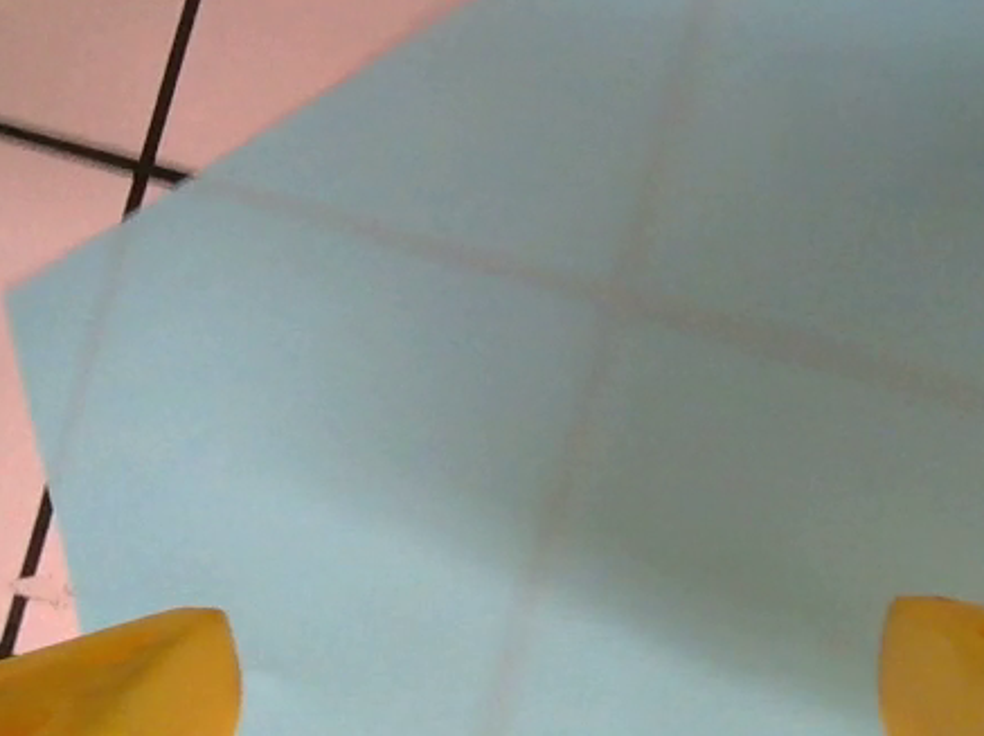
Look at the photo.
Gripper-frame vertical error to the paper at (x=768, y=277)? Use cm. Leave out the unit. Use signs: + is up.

2

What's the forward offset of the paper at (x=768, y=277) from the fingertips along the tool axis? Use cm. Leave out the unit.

5

